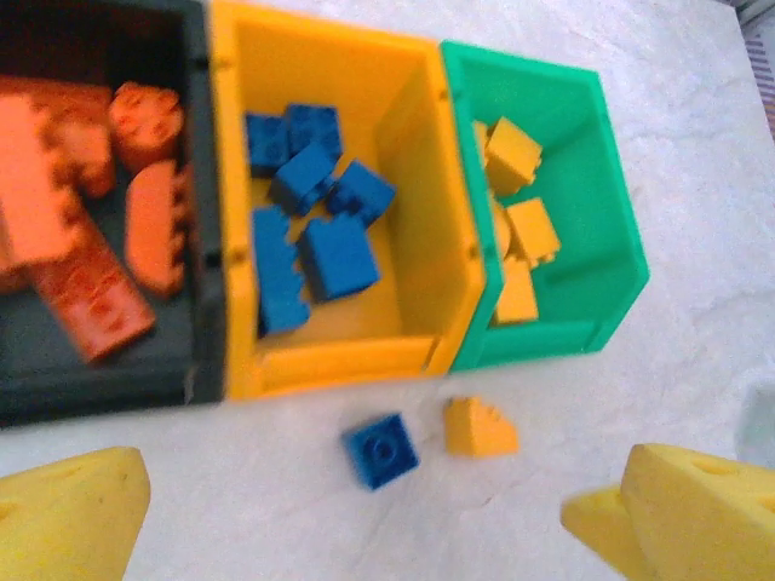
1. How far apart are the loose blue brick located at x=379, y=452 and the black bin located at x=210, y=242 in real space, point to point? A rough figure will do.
Around 146 mm, point to point.
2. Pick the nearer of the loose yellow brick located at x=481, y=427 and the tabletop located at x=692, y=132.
The loose yellow brick is the nearer one.
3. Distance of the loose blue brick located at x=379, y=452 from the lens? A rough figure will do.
260 mm from the camera.
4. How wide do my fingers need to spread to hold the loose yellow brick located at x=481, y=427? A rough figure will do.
I'd put it at 42 mm.
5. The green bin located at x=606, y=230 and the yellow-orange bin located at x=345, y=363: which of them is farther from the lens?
Farther: the green bin
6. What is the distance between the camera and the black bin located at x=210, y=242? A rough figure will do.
Around 188 mm.
